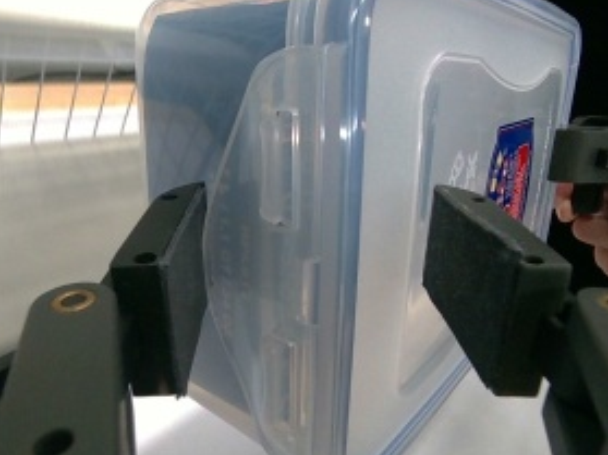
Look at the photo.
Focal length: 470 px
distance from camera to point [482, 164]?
~19.1 cm
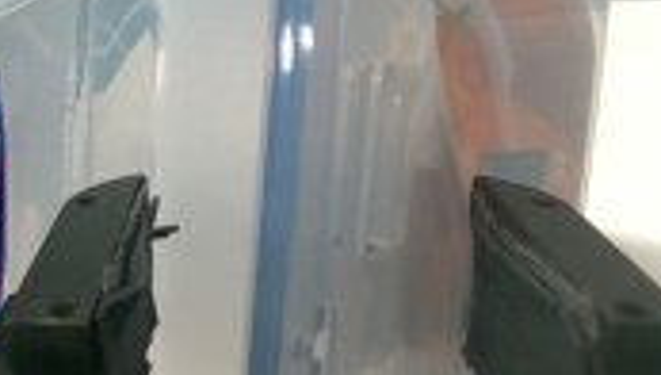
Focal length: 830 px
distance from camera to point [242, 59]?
~9.7 cm
